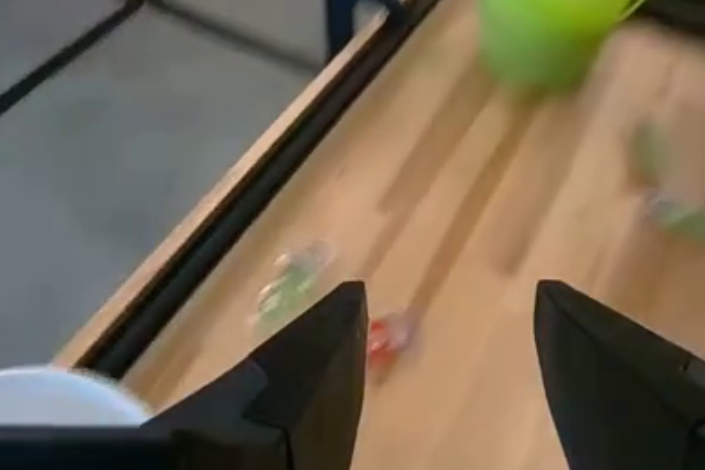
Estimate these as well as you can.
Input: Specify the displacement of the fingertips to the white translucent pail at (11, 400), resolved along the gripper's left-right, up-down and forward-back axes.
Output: 17.3 cm left; 10.2 cm down; 10.2 cm forward
